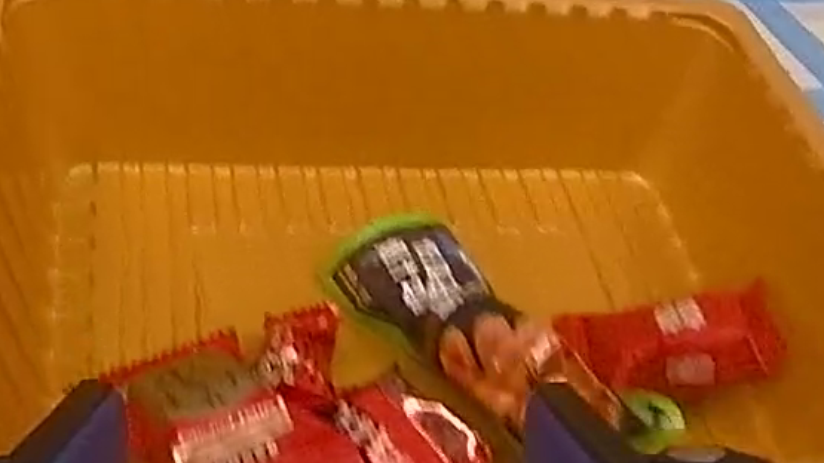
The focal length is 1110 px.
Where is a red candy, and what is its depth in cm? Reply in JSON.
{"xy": [694, 345], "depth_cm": 30.3}
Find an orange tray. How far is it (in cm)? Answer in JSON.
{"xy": [156, 156], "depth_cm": 37.0}
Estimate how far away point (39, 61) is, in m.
0.343
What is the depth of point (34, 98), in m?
0.341
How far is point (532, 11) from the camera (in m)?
0.371
